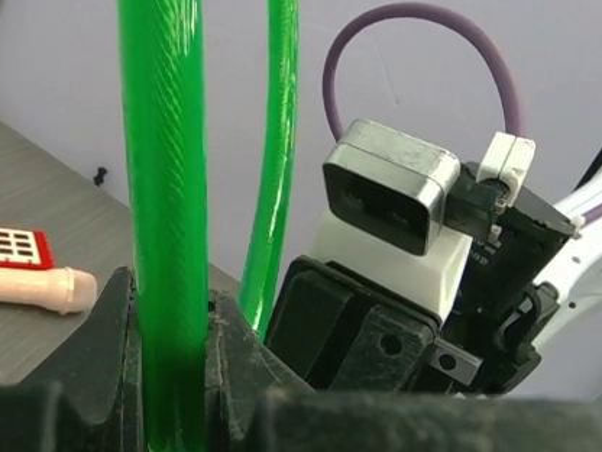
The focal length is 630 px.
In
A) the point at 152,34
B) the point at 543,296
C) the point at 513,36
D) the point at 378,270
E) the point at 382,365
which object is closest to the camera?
the point at 152,34

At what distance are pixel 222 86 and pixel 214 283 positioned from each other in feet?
0.877

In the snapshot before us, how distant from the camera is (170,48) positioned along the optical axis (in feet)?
0.272

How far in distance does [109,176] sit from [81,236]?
0.597ft

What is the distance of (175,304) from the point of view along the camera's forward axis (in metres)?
0.097

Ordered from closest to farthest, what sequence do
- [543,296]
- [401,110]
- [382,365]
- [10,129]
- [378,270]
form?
1. [382,365]
2. [378,270]
3. [543,296]
4. [401,110]
5. [10,129]

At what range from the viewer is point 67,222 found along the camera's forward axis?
778 millimetres

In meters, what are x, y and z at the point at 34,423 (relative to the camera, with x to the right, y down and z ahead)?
(-0.016, 0.012, 0.035)

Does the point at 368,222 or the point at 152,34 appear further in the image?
the point at 368,222

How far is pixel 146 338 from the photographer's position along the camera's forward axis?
0.100 m

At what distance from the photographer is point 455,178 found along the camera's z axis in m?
0.225

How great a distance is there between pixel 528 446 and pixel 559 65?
0.773 metres

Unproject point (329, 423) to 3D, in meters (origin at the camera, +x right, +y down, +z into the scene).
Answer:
(0.002, 0.012, 0.038)

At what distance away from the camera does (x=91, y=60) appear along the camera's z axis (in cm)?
87.5

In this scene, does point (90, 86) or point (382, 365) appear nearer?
point (382, 365)

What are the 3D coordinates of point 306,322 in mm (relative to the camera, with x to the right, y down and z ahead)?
(1, 36, 238)

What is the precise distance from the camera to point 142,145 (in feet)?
0.287

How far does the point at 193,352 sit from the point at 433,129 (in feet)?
2.378

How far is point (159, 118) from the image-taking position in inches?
3.38

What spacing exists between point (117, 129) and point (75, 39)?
0.470 ft

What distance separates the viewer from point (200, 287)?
0.325 ft

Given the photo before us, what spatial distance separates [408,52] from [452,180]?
1.914ft
